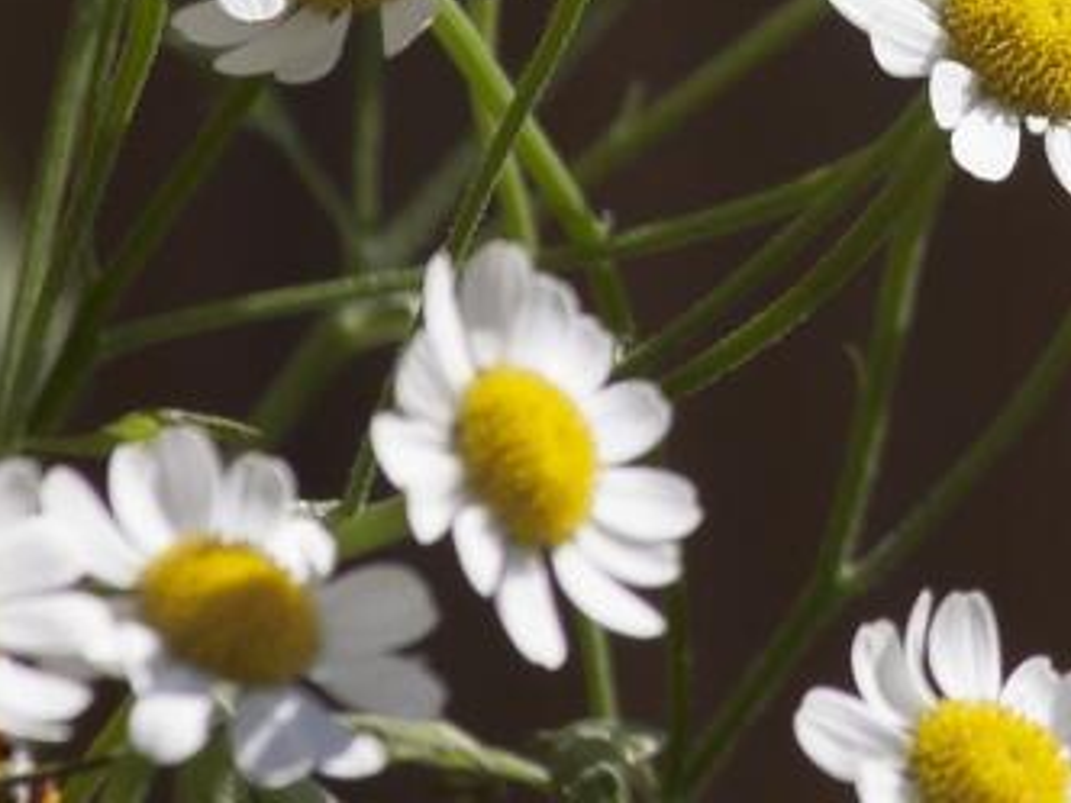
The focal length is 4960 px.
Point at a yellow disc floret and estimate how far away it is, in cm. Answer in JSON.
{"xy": [230, 614], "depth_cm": 21.8}
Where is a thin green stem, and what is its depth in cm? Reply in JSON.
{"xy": [569, 8], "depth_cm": 24.6}
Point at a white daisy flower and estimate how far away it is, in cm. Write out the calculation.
Pixel: (533, 453)
Opposite edges: (443, 256), (614, 630)
Span in the image = √((614 − 443)² + (630 − 256)²) = 411 px
Actual span ≈ 1.9 cm
Distance from the camera = focal length × actual span / span in the image = 4960 × 1.9 / 411 = 22.9 cm
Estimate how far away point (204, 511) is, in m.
0.221
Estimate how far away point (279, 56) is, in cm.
26.0
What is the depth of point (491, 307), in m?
0.226
